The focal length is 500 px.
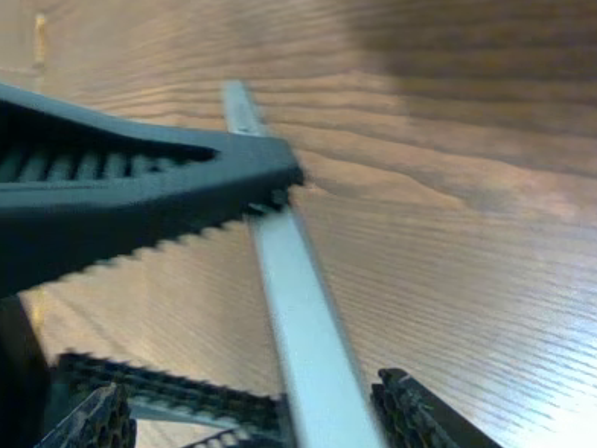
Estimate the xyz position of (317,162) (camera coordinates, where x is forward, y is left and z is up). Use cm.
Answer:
(30.3, -1.0, 3.7)

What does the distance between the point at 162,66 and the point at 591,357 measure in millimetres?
386

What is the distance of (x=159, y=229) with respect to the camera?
0.250 feet

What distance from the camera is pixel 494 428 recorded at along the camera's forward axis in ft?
0.75

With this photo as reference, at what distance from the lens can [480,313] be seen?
0.23m

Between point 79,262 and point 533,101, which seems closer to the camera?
point 79,262

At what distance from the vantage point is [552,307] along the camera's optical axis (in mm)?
211

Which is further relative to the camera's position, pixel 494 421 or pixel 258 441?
pixel 494 421

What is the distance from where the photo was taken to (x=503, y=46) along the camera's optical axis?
22.4cm

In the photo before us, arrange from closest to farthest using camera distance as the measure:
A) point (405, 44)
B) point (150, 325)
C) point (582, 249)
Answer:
point (582, 249)
point (405, 44)
point (150, 325)

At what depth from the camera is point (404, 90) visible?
259 millimetres

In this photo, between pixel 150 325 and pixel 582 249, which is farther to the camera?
pixel 150 325

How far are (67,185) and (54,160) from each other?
0.03 meters

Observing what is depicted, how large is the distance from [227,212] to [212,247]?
308 millimetres

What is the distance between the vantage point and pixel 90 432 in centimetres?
7.7

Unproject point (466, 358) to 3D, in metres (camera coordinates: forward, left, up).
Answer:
(0.237, -0.076, -0.062)

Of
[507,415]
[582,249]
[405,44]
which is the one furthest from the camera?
[405,44]

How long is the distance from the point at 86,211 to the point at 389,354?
0.740 ft

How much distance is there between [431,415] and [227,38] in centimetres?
34.2

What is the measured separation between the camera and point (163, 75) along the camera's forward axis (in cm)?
43.7

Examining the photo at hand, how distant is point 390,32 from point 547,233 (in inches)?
4.98

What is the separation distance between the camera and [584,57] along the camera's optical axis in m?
0.20

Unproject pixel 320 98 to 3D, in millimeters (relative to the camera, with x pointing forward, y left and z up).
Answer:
(300, -12, 74)
